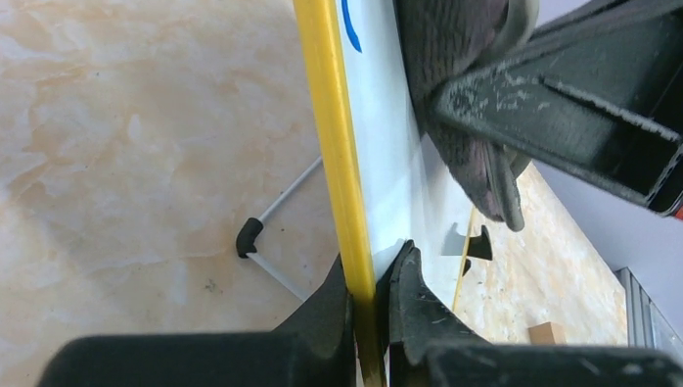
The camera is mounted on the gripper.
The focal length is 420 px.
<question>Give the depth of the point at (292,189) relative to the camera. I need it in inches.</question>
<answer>12.1 inches</answer>
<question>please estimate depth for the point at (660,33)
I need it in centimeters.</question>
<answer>12.4 centimeters</answer>
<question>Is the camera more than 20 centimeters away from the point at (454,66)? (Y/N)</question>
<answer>N</answer>
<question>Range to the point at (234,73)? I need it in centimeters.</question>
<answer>32.7 centimeters</answer>
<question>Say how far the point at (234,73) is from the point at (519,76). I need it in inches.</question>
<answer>9.7 inches</answer>
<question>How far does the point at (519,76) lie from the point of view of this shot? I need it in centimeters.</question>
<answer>12.8 centimeters</answer>
